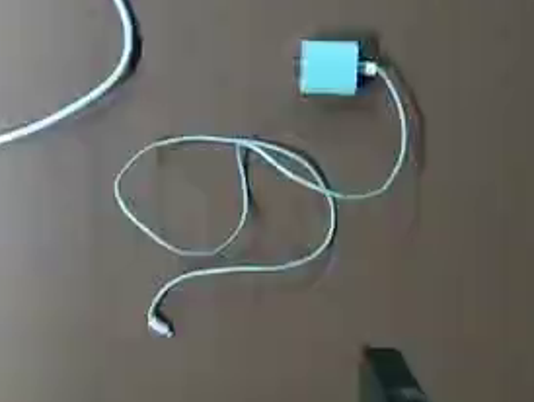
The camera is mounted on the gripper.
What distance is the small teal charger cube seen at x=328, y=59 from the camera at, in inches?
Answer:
About 23.2 in from the camera.
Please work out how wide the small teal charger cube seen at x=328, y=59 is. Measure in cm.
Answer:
About 4.7 cm across.
